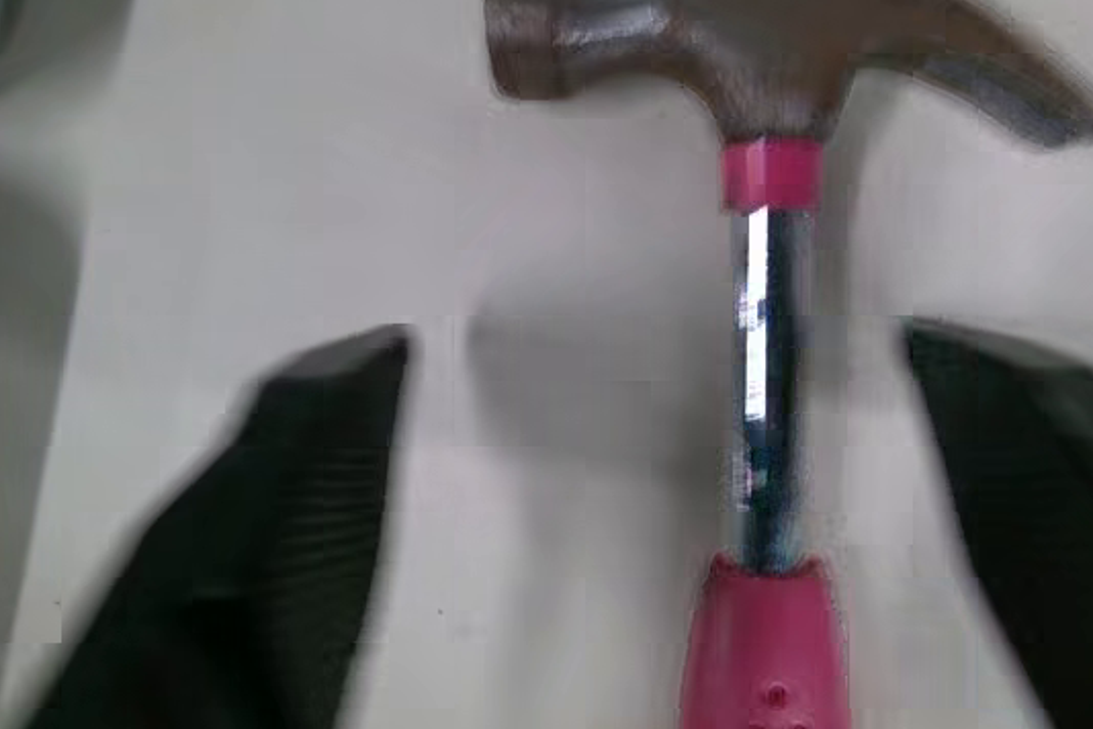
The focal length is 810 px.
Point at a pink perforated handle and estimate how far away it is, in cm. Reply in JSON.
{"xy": [764, 693], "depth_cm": 9.4}
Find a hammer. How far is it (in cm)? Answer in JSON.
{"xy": [760, 17], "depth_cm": 8.8}
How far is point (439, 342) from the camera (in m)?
0.109
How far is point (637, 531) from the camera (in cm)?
10.9
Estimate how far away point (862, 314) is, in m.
0.104
